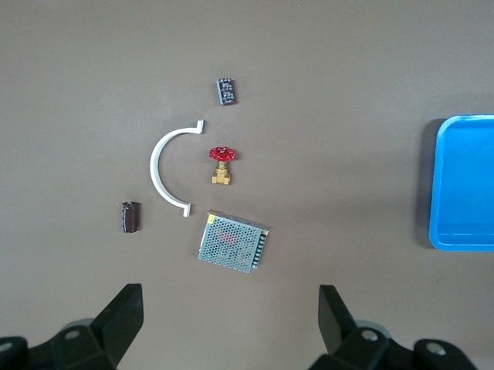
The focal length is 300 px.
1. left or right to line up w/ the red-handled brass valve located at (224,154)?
left
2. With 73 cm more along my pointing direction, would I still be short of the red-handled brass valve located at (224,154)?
no
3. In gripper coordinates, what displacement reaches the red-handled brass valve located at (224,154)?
left: 3.9 cm, up: 9.0 cm, forward: 42.0 cm
